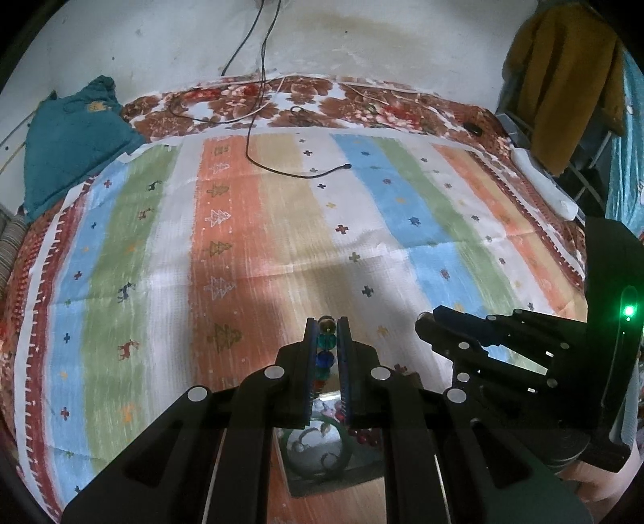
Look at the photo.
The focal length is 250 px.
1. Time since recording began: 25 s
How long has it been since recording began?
25 s
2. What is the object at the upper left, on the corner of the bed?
It is a teal pillow.
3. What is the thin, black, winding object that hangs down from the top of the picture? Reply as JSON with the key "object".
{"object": "cable"}
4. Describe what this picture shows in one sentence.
A black two-fingered gripper holds a clear container of beads and trinkets above a bed with a striped, patterned cover, with a teal pillow and a brown garment near the far corners.
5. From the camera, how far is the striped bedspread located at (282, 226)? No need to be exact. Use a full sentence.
From where the picture was taken, the striped bedspread located at (282, 226) is about 38 centimetres away.
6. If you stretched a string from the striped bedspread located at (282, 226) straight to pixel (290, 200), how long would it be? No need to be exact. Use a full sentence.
The distance of the striped bedspread located at (282, 226) from pixel (290, 200) is about 6 centimetres.
